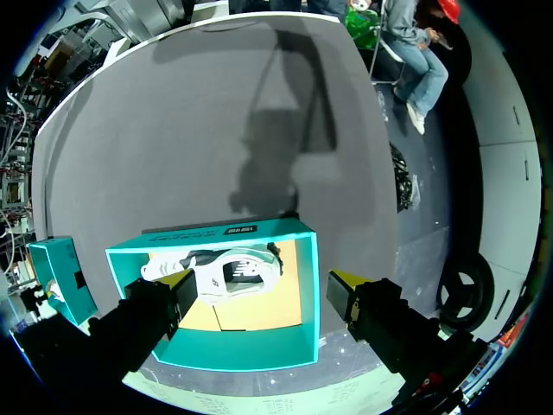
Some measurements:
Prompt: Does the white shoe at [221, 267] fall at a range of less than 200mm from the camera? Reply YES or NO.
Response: NO

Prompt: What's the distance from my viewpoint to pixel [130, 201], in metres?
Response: That's 0.358m.

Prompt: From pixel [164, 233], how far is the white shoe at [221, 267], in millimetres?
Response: Roughly 177mm.

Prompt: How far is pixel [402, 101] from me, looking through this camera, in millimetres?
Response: Around 1160mm.

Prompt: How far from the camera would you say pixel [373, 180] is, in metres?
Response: Approximately 0.388m.

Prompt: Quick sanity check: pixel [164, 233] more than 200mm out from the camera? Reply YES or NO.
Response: YES

